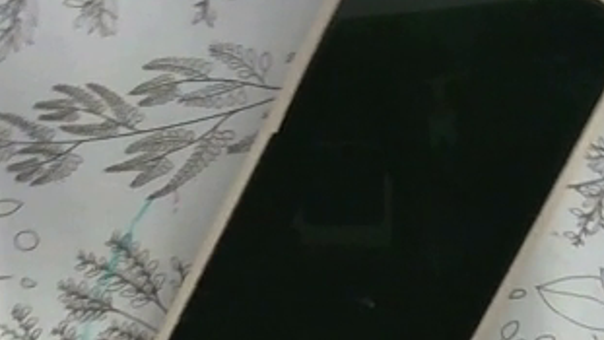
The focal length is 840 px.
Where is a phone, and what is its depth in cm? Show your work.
Position in the image: (451, 78)
Edge pixels: (256, 142), (509, 270)
Apparent span = √((509 - 256)² + (270 - 142)²) = 284 px
Actual span ≈ 7.4 cm
Depth = focal length × actual span / apparent span = 840 × 7.4 / 284 = 21.9 cm
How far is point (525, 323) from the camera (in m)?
0.227
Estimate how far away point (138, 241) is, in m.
0.231
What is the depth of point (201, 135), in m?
0.227
